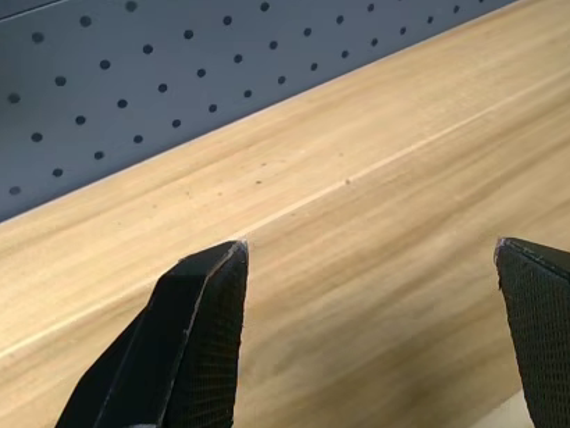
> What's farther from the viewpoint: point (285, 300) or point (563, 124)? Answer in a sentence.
Point (563, 124) is the more distant one.
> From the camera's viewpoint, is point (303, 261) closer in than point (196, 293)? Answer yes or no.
No.
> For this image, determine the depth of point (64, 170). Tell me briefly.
Approximately 0.327 m.
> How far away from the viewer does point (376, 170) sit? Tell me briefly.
Estimated at 0.289 m.
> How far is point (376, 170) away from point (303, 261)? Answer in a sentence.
That's roughly 0.072 m.
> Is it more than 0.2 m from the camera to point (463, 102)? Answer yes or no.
Yes.
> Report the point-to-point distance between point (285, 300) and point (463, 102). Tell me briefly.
0.174 m
